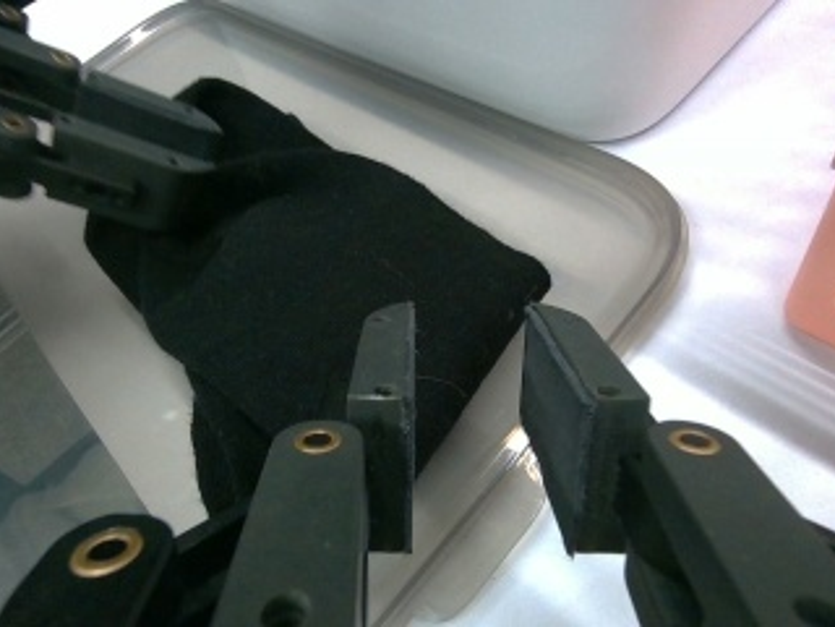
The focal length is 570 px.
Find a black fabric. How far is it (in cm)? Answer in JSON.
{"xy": [324, 241], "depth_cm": 16.9}
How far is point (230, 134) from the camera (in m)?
0.204
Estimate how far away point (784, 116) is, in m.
0.185
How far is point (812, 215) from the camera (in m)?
0.163
